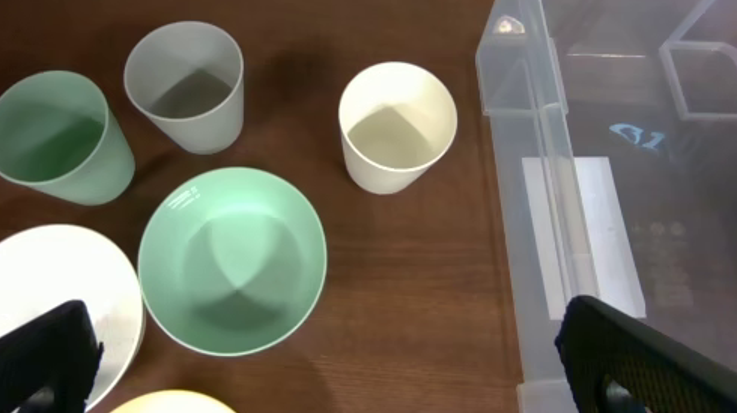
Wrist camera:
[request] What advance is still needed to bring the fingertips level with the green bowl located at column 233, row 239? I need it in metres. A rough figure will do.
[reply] 0.22 metres
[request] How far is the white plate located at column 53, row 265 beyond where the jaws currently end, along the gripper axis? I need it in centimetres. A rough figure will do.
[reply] 19 centimetres
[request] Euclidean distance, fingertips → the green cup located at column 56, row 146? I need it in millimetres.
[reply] 336 millimetres
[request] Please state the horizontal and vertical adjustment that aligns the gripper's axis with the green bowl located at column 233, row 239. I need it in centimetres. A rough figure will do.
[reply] left by 7 centimetres / down by 14 centimetres
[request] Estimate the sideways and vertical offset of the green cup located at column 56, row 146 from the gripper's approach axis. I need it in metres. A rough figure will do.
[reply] left by 0.21 metres / down by 0.08 metres
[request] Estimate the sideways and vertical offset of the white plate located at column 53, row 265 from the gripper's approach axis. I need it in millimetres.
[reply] left by 189 millimetres / down by 140 millimetres
